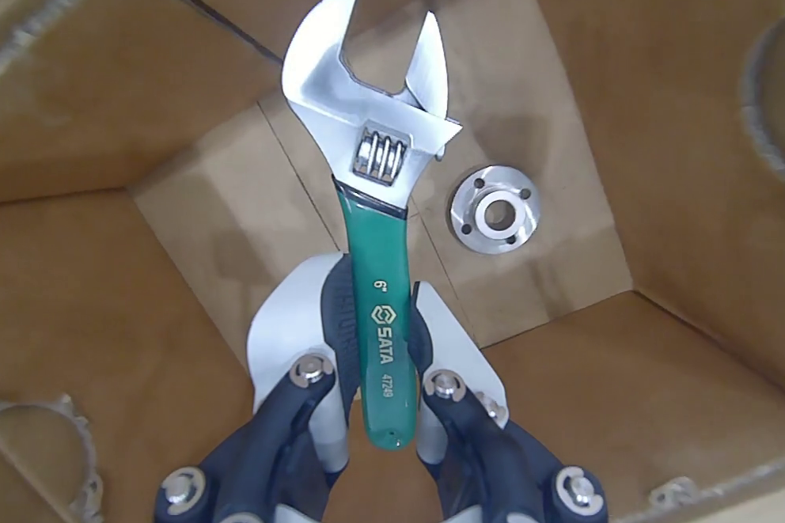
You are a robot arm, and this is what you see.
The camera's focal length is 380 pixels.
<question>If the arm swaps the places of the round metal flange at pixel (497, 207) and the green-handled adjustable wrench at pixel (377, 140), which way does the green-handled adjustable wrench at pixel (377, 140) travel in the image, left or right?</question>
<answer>Right.</answer>
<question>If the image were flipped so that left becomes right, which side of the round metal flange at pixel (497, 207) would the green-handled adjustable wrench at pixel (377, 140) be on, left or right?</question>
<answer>Right.</answer>
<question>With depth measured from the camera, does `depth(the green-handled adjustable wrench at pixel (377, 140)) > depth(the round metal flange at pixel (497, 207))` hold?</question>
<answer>No.</answer>
